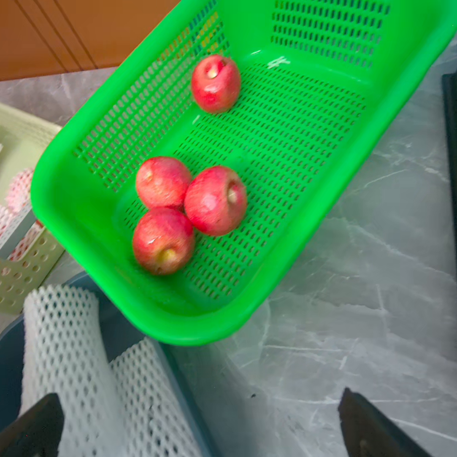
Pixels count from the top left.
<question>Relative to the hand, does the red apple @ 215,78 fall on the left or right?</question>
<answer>right</answer>
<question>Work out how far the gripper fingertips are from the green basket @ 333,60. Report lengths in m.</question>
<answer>0.390 metres</answer>
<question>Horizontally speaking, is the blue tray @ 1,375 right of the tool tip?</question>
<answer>no</answer>
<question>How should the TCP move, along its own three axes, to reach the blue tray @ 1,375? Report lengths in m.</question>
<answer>left 0.188 metres; down 0.129 metres; forward 0.122 metres</answer>
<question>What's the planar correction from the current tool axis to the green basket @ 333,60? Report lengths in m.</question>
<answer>right 0.154 metres; up 0.123 metres</answer>
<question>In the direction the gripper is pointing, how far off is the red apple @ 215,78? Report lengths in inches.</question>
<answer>12.4 inches</answer>
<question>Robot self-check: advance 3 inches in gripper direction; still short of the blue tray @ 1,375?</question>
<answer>yes</answer>
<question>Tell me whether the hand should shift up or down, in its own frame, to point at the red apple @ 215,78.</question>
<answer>up</answer>
